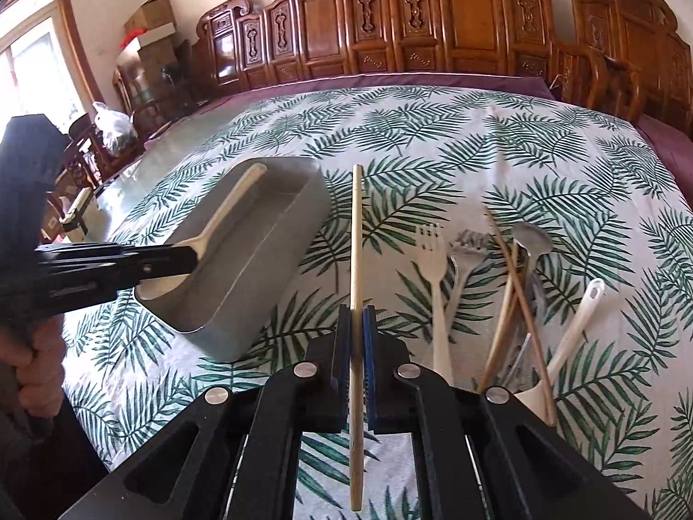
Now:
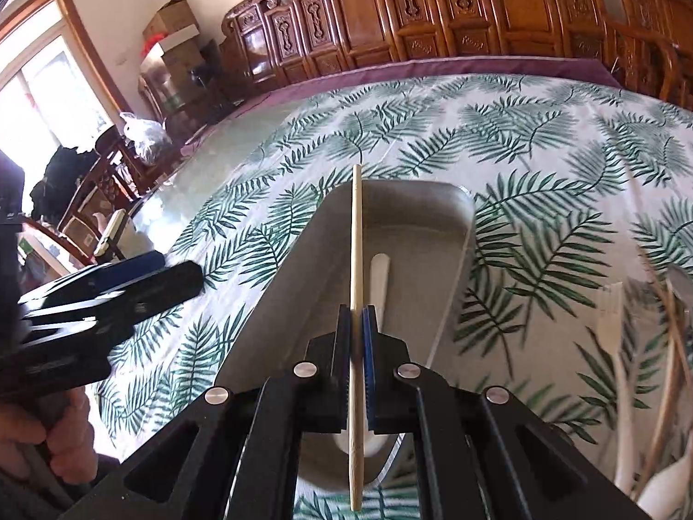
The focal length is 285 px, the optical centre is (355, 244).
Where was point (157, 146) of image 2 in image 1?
[124, 138]
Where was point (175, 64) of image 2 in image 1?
[149, 60]
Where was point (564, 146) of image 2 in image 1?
[443, 138]
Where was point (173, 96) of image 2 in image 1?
[144, 91]
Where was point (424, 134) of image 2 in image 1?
[329, 132]
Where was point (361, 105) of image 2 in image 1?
[293, 110]
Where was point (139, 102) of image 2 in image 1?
[112, 94]
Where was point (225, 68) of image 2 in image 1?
[194, 69]
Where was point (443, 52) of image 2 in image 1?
[391, 67]
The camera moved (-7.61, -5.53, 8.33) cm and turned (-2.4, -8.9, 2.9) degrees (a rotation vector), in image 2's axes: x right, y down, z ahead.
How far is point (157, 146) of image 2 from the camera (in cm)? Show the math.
Same point in image 1: (124, 138)
Lens distortion: too large to triangulate
Depth ≈ 137.8 cm
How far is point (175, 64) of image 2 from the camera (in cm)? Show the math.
Same point in image 1: (149, 60)
Lens distortion: too large to triangulate
Depth ≈ 126.3 cm
